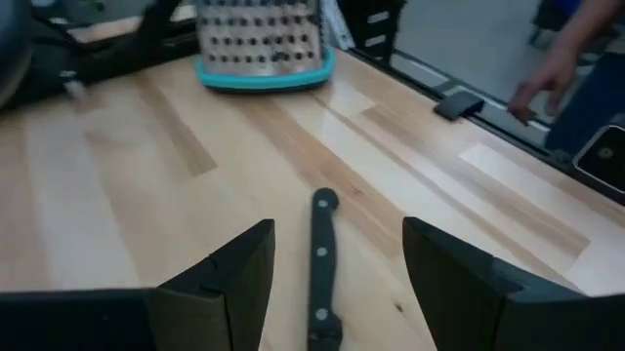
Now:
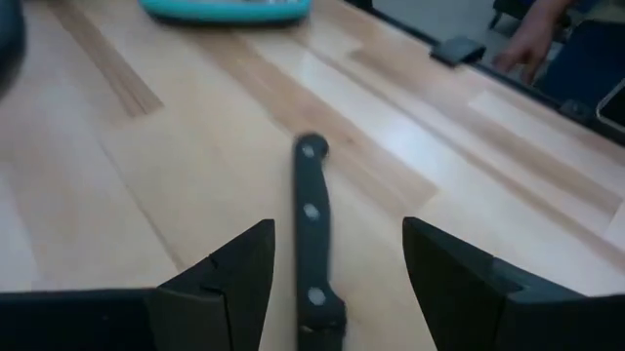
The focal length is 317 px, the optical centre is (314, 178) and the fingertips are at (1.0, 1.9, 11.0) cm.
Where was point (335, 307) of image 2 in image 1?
[334, 321]
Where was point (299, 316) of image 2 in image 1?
[311, 331]
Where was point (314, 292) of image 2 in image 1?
[320, 312]
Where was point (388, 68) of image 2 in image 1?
[393, 124]
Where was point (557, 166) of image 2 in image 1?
[534, 212]
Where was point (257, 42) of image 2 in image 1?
[287, 104]
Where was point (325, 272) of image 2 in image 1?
[330, 297]
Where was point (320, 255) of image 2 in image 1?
[328, 287]
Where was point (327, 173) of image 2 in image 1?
[337, 221]
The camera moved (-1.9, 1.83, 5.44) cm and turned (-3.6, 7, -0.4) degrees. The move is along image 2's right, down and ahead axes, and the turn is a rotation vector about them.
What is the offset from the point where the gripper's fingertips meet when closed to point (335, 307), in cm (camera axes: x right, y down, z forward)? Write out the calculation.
Match in image 1: (334, 321)
Lens distortion: small
Without the rotation = (334, 321) rotated by (3.6, -7, 0.4) degrees = (294, 298)
Shift in x = 294 - 335 = -41 px
Pixels from centre = 294 - 314 = -20 px
Depth = (focal length × move right - pixels from centre × move ahead) / shift = (317 × (-1.9) - (-20) × 5.44) / (-41) = (-602.3 - (-108.8)) / (-41) = -493.5 / (-41) = 12.0 cm
Right of the camera = (x - centre x) × depth / focal length = (335 - 314) × 12.0 / 317 = 0.8 cm
Down from the camera = (y - centre y) × depth / focal length = (307 - 178) × 12.0 / 317 = 4.9 cm
From the fingertips = (right, down, depth) - fingertips = (0.8, 4.9, 12.0) - (1.0, 1.9, 11.0) = (-0.2, 3.0, 1.0) cm
Would the fingertips close on that exact spot? no
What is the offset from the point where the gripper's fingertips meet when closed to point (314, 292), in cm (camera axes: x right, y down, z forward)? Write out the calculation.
Match in image 1: (320, 312)
Lens distortion: small
Without the rotation = (320, 312) rotated by (3.6, -7, 0.4) degrees = (281, 290)
Shift in x = 281 - 314 = -33 px
Pixels from centre = 281 - 314 = -33 px
Depth = (focal length × move right - pixels from centre × move ahead) / shift = (317 × (-1.9) - (-33) × 5.44) / (-33) = (-602.3 - (-179.52)) / (-33) = -422.78 / (-33) = 12.8 cm
Right of the camera = (x - centre x) × depth / focal length = (314 - 314) × 12.8 / 317 = 0.0 cm
Down from the camera = (y - centre y) × depth / focal length = (292 - 178) × 12.8 / 317 = 4.6 cm
From the fingertips = (right, down, depth) - fingertips = (0.0, 4.6, 12.8) - (1.0, 1.9, 11.0) = (-1.0, 2.7, 1.8) cm
Would the fingertips close on that exact spot? no
